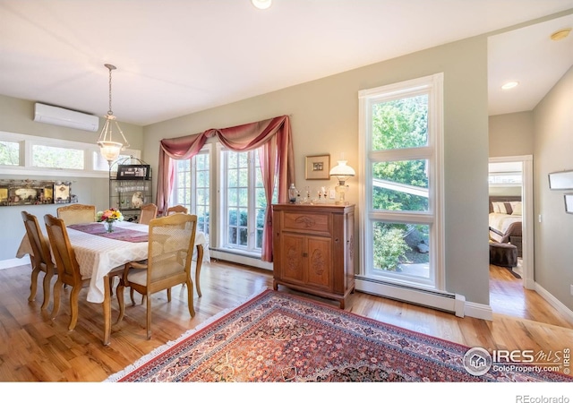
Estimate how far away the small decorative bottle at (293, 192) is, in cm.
294.7
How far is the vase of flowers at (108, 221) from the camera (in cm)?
258.6
